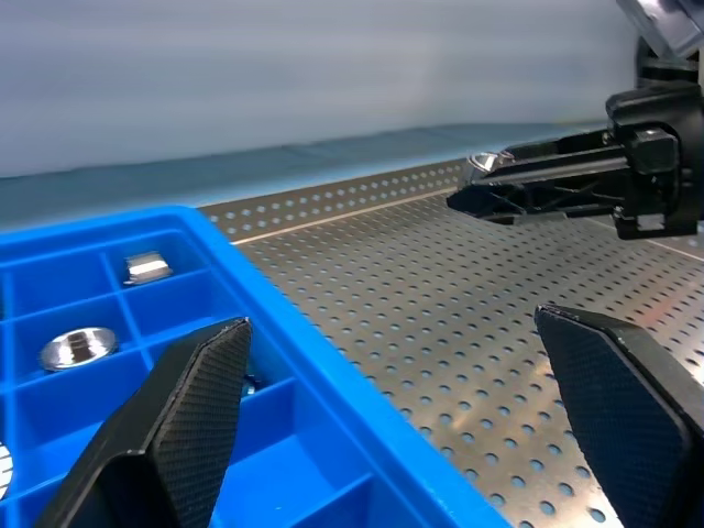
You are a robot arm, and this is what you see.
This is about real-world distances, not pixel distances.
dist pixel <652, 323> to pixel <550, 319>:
372 millimetres
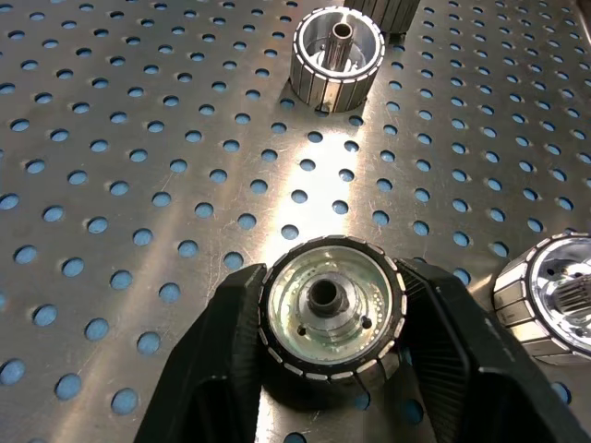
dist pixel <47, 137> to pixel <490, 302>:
178 millimetres
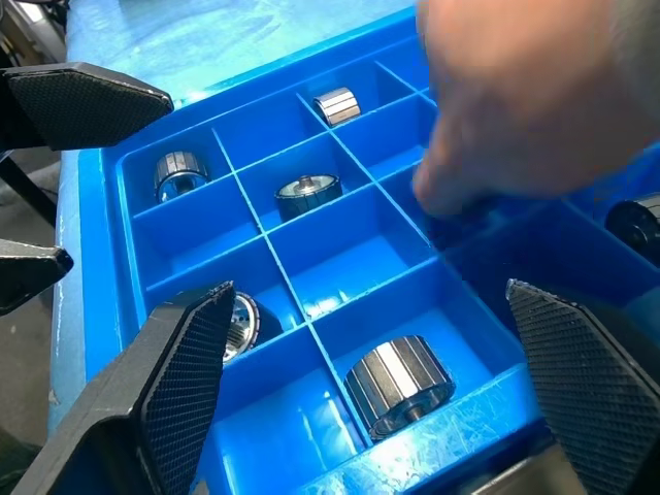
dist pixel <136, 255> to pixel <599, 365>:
174 millimetres
